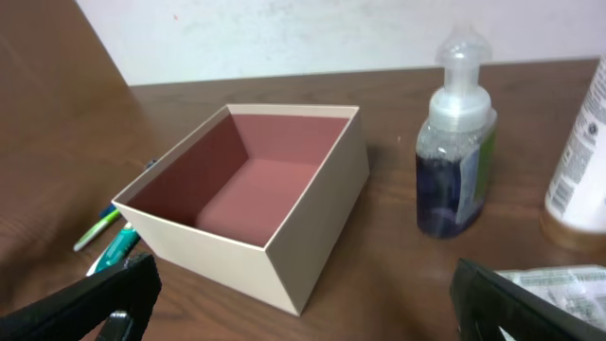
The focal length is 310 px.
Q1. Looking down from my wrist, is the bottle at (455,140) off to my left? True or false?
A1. False.

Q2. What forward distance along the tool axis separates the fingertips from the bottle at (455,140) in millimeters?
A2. Approximately 141 millimeters.

